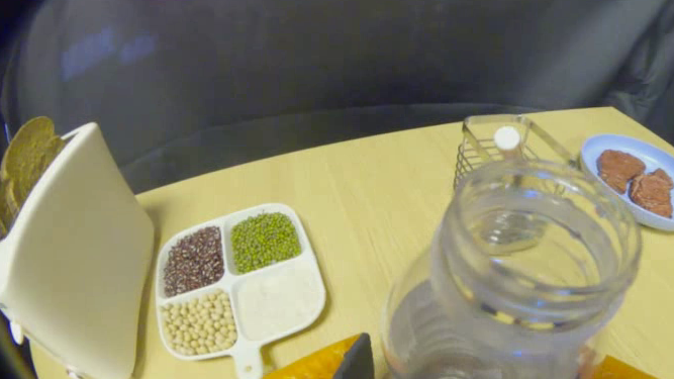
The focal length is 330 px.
**How far away from the viewer does the point at x=248, y=165 sit?**
In camera coordinates, the point at x=248, y=165 has a depth of 41.4 cm.

**How far away from the viewer does the point at x=187, y=196 sit?**
In camera coordinates, the point at x=187, y=196 has a depth of 38.2 cm.

**How far away from the viewer does the point at x=610, y=129 sit?**
In camera coordinates, the point at x=610, y=129 has a depth of 40.7 cm.

**How far away from the viewer does the point at x=448, y=48 sit?**
In camera coordinates, the point at x=448, y=48 has a depth of 47.5 cm.

**How far away from the viewer does the point at x=425, y=93 sit?**
In camera coordinates, the point at x=425, y=93 has a depth of 52.3 cm.

**How far away from the viewer does the point at x=426, y=108 sit?**
In camera coordinates, the point at x=426, y=108 has a depth of 54.0 cm.

**Can you measure the point at x=425, y=93 to the point at x=417, y=111?**
The distance of the point at x=425, y=93 from the point at x=417, y=111 is about 3.9 cm.

**I want to know how far the point at x=610, y=129 is from the point at x=187, y=196.**
Between the point at x=610, y=129 and the point at x=187, y=196, the distance is 64.5 cm.

